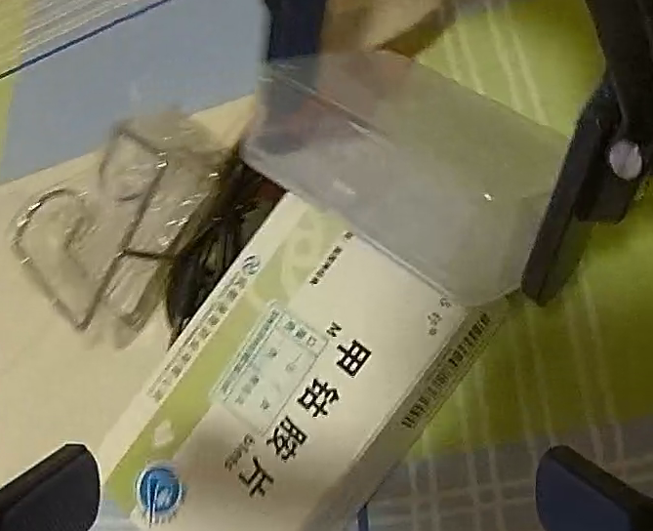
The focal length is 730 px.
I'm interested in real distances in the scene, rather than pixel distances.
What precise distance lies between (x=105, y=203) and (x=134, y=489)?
9.6cm

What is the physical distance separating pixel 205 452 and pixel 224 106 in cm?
13.9

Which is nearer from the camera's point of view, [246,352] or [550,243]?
[550,243]

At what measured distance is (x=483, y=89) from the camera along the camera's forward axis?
23.0cm

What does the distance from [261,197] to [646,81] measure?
13.2cm

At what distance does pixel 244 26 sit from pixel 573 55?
5.37 inches

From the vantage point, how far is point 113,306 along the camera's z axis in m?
0.242

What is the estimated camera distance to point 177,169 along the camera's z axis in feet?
0.769

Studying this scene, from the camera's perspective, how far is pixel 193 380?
207 millimetres

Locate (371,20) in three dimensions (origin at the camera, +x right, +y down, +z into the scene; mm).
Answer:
(14, -78, 224)

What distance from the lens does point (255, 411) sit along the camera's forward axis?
7.69 inches

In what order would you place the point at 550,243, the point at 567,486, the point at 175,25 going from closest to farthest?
1. the point at 567,486
2. the point at 550,243
3. the point at 175,25

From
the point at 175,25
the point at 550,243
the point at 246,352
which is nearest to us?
the point at 550,243

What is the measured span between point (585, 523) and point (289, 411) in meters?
0.098

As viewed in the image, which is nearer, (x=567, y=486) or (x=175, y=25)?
(x=567, y=486)

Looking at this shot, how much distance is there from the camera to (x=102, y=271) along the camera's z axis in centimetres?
23.8

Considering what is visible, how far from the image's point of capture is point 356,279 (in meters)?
0.197

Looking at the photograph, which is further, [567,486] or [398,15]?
[398,15]

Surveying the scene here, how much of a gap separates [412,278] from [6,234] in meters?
0.206

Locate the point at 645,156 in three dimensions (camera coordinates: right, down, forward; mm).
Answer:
(63, -22, 135)

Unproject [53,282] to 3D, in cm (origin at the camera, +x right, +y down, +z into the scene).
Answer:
(-9.6, 0.6, 24.4)

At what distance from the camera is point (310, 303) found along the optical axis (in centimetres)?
20.0

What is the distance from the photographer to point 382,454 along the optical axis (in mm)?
187
